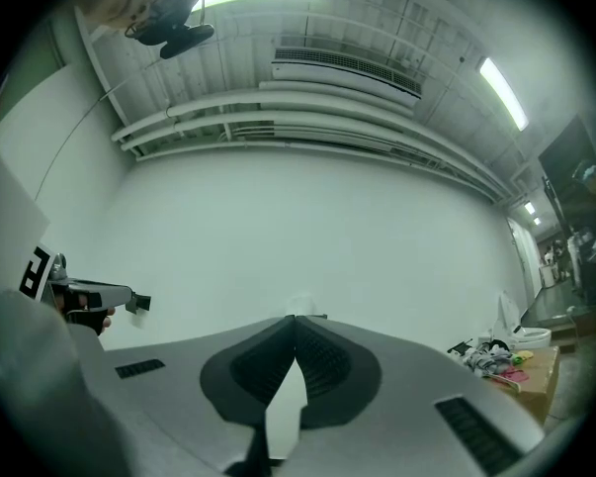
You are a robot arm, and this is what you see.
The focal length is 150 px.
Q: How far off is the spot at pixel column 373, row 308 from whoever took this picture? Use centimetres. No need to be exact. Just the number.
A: 84
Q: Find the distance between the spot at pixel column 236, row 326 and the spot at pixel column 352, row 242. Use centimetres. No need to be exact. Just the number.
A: 91
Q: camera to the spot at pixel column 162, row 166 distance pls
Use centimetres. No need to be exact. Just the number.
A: 123
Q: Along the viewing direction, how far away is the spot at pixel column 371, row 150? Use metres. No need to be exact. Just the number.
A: 1.41
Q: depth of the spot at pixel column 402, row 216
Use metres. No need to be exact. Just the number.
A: 1.16
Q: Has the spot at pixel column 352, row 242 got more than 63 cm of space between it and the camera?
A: yep
